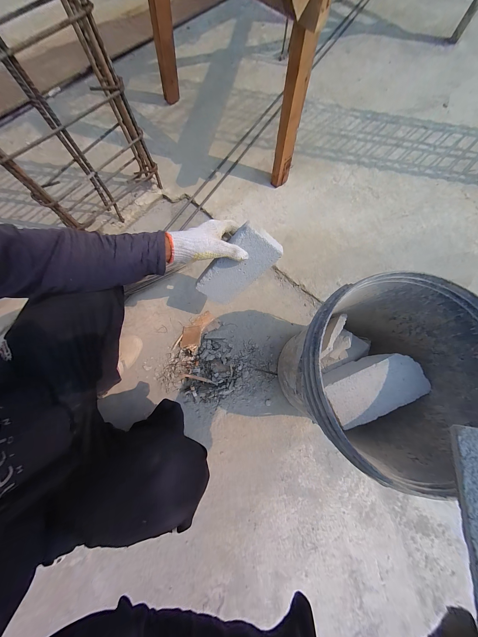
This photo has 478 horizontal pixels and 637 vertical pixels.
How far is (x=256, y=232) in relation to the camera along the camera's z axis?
1.320ft

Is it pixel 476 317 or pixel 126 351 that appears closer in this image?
pixel 476 317

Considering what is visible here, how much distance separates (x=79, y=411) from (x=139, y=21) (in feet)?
5.806

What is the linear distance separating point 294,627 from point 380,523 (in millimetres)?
543

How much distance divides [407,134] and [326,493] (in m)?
1.328

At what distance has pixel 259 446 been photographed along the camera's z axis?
1.998ft

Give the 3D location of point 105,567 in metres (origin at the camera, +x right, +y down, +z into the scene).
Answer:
(-0.325, 0.606, 0.525)

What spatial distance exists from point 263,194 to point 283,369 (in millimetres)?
644

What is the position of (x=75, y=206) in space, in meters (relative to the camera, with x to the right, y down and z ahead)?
(-0.590, -0.403, 0.778)

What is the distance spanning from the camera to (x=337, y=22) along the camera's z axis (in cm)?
99.3

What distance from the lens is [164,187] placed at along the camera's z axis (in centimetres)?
80.1

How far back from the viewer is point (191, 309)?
0.711 m

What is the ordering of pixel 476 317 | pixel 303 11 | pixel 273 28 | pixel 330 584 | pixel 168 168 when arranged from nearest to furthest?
pixel 476 317
pixel 303 11
pixel 330 584
pixel 168 168
pixel 273 28

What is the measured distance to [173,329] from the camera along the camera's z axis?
69.2 centimetres

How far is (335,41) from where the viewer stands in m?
0.977

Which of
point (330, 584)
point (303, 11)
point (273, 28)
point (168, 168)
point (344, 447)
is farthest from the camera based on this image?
point (273, 28)

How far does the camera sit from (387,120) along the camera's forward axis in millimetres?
884

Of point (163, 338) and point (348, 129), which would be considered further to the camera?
point (348, 129)

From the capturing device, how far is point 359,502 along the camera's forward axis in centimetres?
58.2

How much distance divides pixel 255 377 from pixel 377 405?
1.018 ft

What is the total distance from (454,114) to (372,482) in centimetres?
144.0

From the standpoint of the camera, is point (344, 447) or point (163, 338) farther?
point (163, 338)

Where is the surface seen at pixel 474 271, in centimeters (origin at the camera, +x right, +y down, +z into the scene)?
(81.0, -16.3, 74.2)
